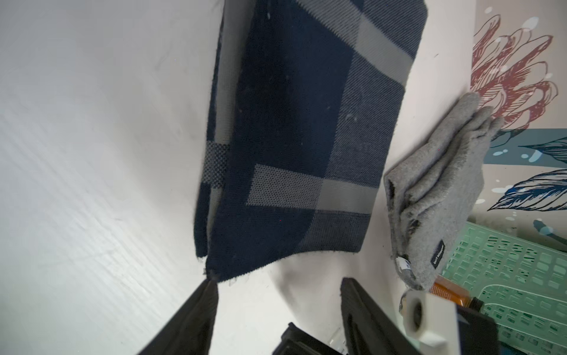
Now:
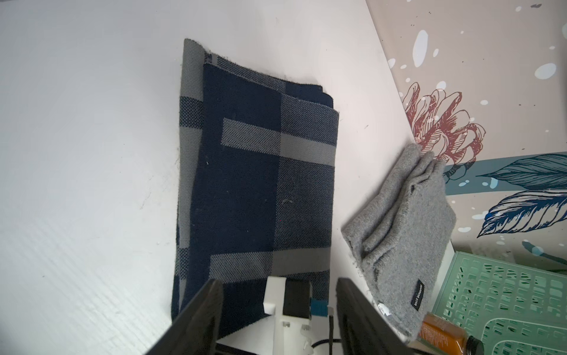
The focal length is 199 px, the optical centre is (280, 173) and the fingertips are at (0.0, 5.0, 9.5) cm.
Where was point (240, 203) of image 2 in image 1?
[301, 98]
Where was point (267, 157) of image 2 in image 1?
[341, 45]
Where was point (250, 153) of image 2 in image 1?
[322, 29]
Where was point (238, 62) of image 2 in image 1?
out of view
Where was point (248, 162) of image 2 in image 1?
[320, 40]
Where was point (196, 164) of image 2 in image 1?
[253, 11]
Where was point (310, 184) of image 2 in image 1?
[377, 104]
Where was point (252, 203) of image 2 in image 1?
[315, 104]
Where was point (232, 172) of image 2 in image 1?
[297, 46]
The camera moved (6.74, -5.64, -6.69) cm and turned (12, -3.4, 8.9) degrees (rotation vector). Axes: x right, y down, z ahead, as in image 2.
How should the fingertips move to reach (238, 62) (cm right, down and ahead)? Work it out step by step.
In image 1: out of view, so can't triangulate
Depth by eye ≈ 26.9 cm
Right of the camera ≈ -5.6 cm
Down from the camera ≈ -14.0 cm
Offset = (right, down, depth) − fingertips = (-5.6, -14.0, 26.9) − (0.0, 5.0, 9.5) = (-5.6, -19.0, 17.4) cm
Between the fingers? no
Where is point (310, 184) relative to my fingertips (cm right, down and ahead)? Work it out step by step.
In image 1: (377, 104)
Lens distortion: small
Without the rotation = (377, 104) rotated by (-12, 3.4, -8.9) degrees = (378, 132)
Disparity in x = 378 − 310 = 68 px
Pixels from centre = 378 − 280 = 98 px
Depth = (focal length × move right − pixels from centre × move ahead) ÷ disparity = (199 × 6.74 − 98 × (-6.69)) ÷ 68 = (1341.26 − (-655.62)) ÷ 68 = 1996.88 ÷ 68 = 29.4 cm
Right of the camera = (x − centre x) × depth ÷ focal length = (310 − 280) × 29.4 ÷ 199 = 4.4 cm
Down from the camera = (y − centre y) × depth ÷ focal length = (184 − 173) × 29.4 ÷ 199 = 1.6 cm
Offset = (right, down, depth) − fingertips = (4.4, 1.6, 29.4) − (0.0, 5.0, 9.5) = (4.4, -3.4, 19.9) cm
Between the fingers? no
